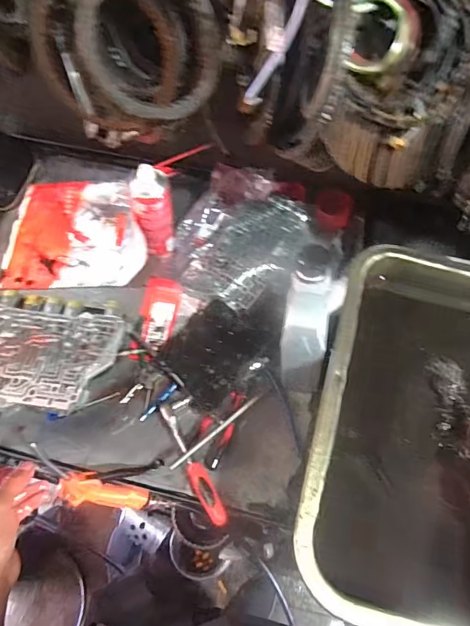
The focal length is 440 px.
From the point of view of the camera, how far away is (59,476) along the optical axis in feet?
1.780

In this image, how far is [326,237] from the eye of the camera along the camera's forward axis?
853 millimetres

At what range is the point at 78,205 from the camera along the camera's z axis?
2.963ft

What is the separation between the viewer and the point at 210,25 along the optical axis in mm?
542

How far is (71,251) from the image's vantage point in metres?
0.840

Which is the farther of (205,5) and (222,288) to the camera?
(222,288)

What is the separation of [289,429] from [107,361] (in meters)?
0.285

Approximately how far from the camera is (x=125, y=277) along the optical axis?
79.8 centimetres

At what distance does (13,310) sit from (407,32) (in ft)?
2.055

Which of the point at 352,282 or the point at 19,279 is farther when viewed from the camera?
the point at 19,279

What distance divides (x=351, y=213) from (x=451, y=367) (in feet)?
1.152

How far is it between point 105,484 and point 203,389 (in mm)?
190

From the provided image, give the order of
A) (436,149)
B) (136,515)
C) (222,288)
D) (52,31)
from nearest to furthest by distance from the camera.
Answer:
(436,149) → (52,31) → (222,288) → (136,515)

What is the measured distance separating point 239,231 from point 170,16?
328mm

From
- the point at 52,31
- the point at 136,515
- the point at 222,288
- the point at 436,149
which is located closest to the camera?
the point at 436,149

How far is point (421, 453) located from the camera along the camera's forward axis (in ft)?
1.847

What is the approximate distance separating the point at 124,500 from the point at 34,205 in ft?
1.972

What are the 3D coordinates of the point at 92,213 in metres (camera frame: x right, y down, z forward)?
(-0.282, -0.196, 0.892)

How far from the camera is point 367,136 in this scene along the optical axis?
501 millimetres

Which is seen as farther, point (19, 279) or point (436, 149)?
point (19, 279)

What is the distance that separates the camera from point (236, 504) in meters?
0.601

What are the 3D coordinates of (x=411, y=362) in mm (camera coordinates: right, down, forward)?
(249, 70, 611)

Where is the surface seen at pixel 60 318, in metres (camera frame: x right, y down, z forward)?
(-0.260, 0.010, 0.669)
